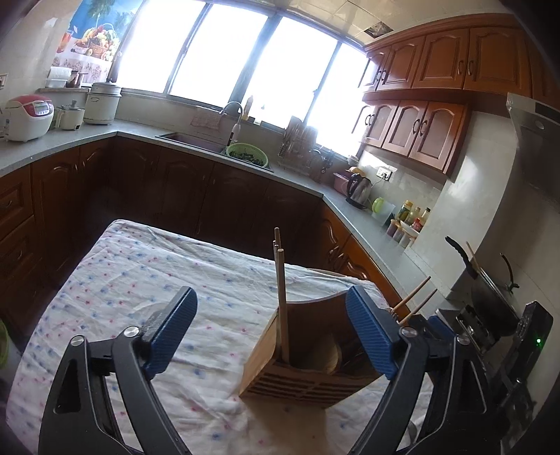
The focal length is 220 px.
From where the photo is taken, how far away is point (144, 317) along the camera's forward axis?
0.273 m

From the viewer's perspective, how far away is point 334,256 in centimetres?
106.3

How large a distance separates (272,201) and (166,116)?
46.73 inches

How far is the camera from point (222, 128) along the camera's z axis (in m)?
1.588

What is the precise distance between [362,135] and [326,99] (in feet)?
1.761

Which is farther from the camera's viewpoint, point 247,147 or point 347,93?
point 347,93

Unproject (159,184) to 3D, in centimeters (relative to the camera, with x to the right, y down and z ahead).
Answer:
(-69.3, -28.8, 122.2)

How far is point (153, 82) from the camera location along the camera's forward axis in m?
1.459

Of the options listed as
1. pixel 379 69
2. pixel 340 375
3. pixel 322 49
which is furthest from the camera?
pixel 322 49

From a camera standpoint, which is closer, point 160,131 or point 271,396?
point 271,396

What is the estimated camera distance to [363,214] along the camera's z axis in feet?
4.421

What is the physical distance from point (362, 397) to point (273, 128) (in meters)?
1.803

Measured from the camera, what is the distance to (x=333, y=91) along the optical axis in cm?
169.9

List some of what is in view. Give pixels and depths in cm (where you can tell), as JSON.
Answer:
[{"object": "pan", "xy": [490, 291]}, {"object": "wooden utensil holder", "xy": [308, 371], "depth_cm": 18.6}, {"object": "cloth-covered table", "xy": [140, 280], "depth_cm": 33.1}]

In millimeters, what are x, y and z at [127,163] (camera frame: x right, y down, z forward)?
(-907, -425, 1119)

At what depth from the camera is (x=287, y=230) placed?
4.768 feet

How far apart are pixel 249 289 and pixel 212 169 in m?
0.973

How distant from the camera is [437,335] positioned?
0.138 metres
